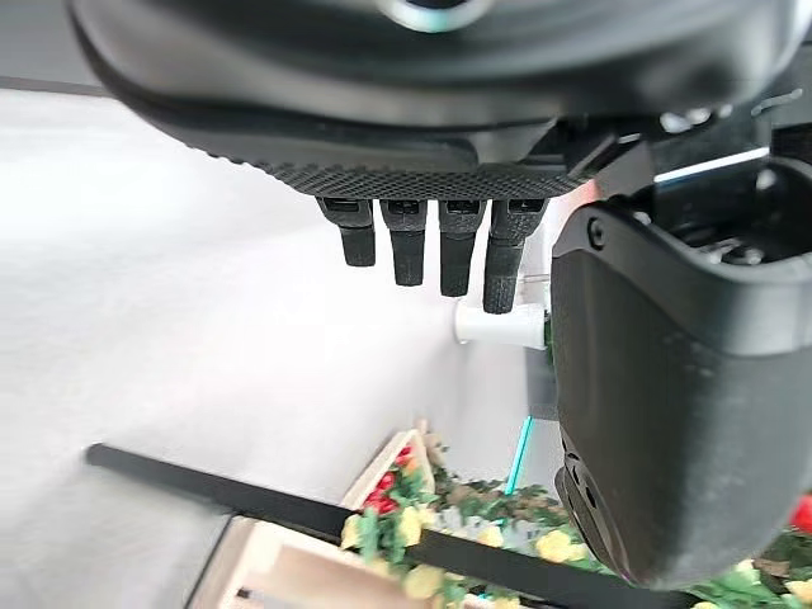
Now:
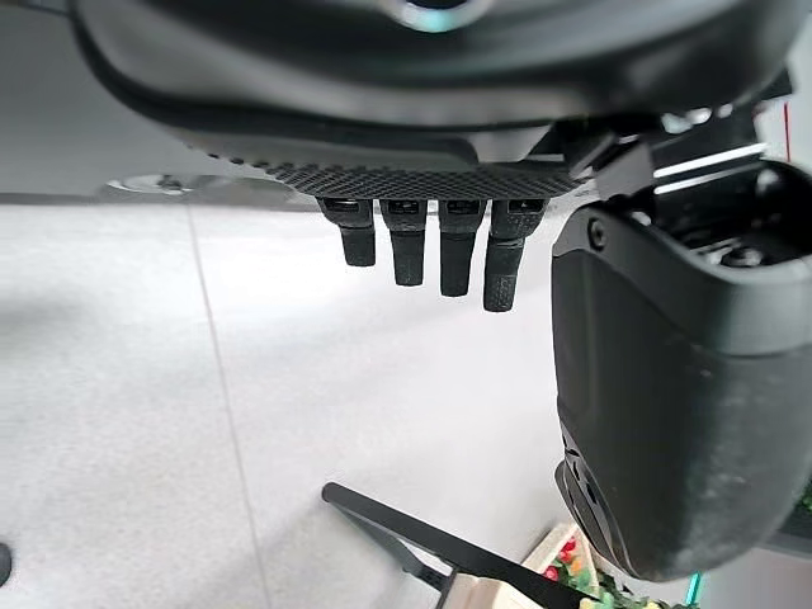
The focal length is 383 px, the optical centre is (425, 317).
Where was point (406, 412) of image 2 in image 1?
[206, 350]
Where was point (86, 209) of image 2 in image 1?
out of view
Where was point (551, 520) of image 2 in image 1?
[392, 430]
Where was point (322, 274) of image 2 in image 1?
[35, 178]
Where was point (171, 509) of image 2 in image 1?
out of view
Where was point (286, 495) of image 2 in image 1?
[24, 468]
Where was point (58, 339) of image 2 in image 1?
out of view
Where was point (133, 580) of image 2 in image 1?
out of view
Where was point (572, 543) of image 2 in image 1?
[408, 448]
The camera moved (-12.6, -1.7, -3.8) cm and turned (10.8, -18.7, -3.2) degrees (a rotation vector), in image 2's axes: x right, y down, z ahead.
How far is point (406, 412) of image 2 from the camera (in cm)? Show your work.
Match in image 1: (206, 350)
Lens distortion: small
With the camera's turn undone = (206, 350) rotated by (-10.8, 18.7, 3.2) degrees = (343, 409)
Parallax in x = 343 - 406 = -63 px
Pixels from centre = 343 - 425 = -82 px
Depth = (focal length · move right - pixels from centre · move ahead) / parallax = (383 · (-12.6) - (-82) · (-3.8)) / (-63) = (-4825.8 - 311.6) / (-63) = -5137.4 / (-63) = 81.5 cm
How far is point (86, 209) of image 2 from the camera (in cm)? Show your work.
Match in image 1: out of view, so can't triangulate
Depth ≈ 46.0 cm
